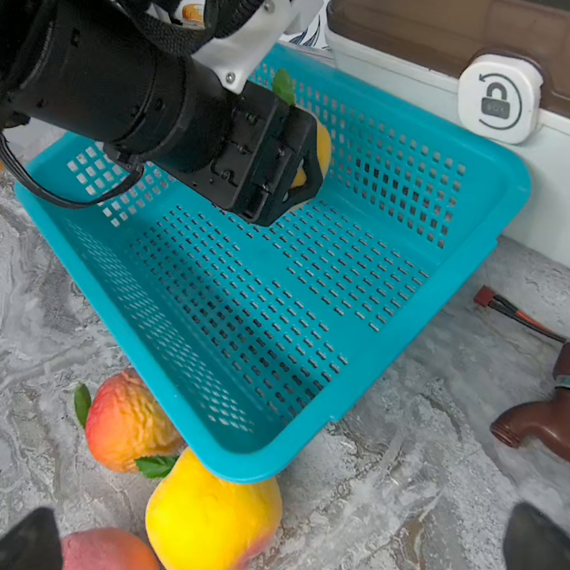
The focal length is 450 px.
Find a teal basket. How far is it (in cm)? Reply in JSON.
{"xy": [260, 324], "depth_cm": 39.4}
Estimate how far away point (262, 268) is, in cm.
42.2
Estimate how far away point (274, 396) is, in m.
0.354
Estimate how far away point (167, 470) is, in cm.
29.4
